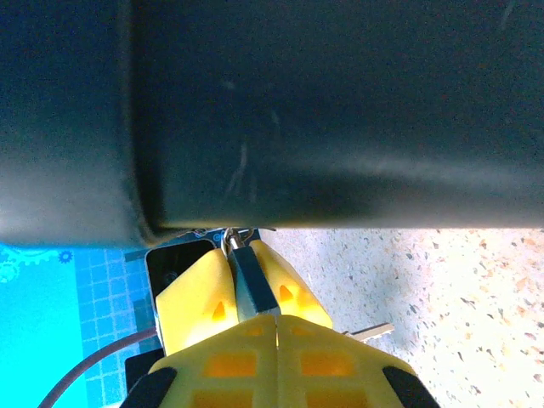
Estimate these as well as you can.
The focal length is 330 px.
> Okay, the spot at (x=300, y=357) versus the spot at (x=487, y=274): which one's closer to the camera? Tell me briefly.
The spot at (x=300, y=357).
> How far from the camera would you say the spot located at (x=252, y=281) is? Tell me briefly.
3.8 inches, roughly.
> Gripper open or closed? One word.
closed
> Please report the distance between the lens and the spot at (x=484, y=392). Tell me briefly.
4.6 inches or so.
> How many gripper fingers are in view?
two
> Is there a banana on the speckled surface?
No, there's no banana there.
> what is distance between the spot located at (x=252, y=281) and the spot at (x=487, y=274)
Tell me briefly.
About 2.9 inches apart.
